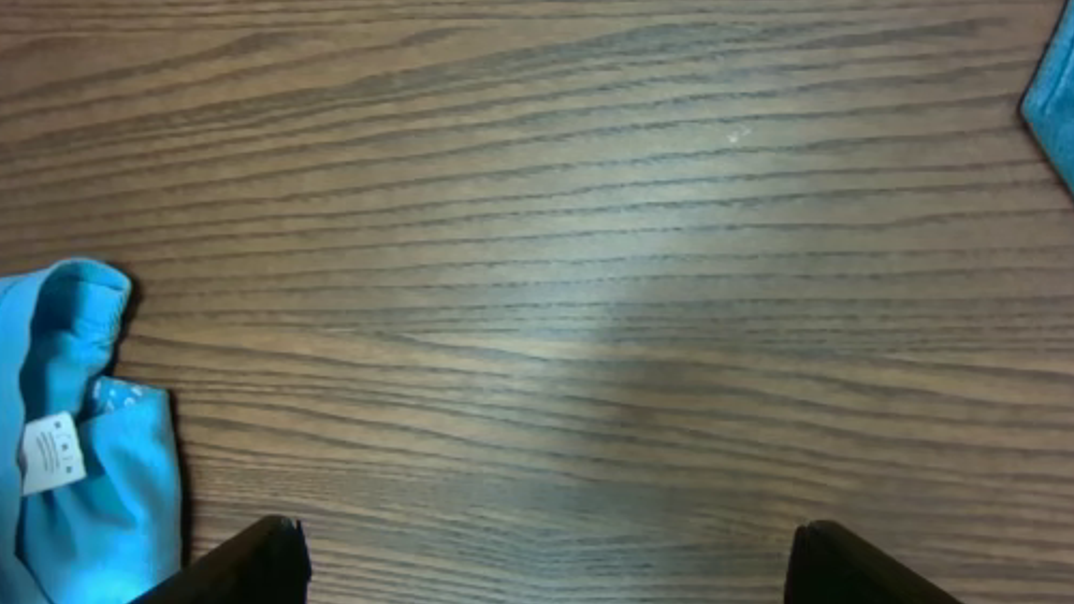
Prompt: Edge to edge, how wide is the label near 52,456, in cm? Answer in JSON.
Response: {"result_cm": 2.4}

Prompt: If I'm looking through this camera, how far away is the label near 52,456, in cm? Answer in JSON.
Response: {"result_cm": 27.2}

